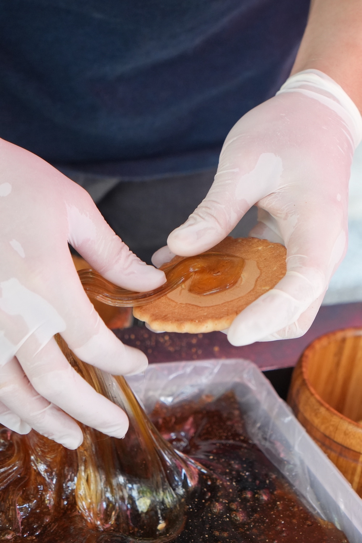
what length is the round cracker at (226, 309)
Tell me briefly. -> The true length of the round cracker at (226, 309), not its pixel size, is 8.8 centimetres.
